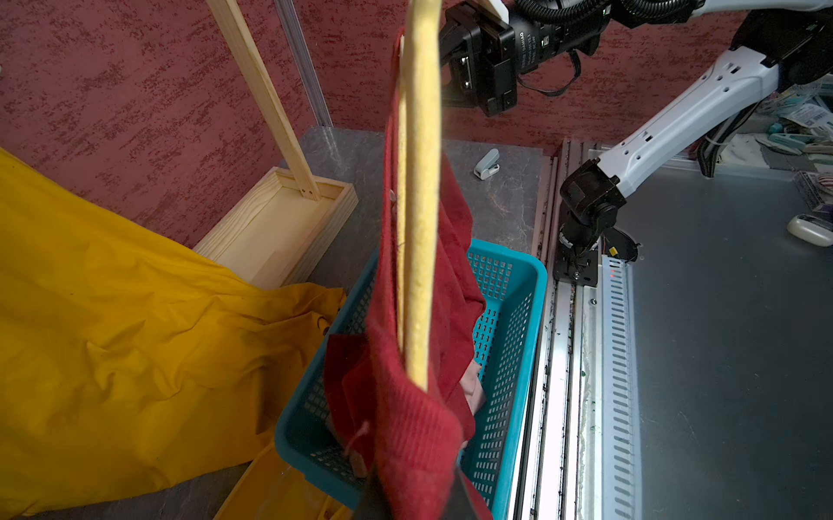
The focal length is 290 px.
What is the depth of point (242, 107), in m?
0.698
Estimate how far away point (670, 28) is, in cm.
54.4
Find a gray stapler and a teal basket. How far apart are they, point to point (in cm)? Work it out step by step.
Gray stapler: pixel (486, 164), depth ≈ 69.6 cm
Teal basket: pixel (509, 315), depth ≈ 48.9 cm
Offset across the image ≈ 29.9 cm
Depth offset = 69.6 - 48.9 = 20.7 cm
Distance = √(offset across the image² + depth offset²) = √(29.9² + 20.7²) = 36.4 cm
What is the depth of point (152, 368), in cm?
41.2
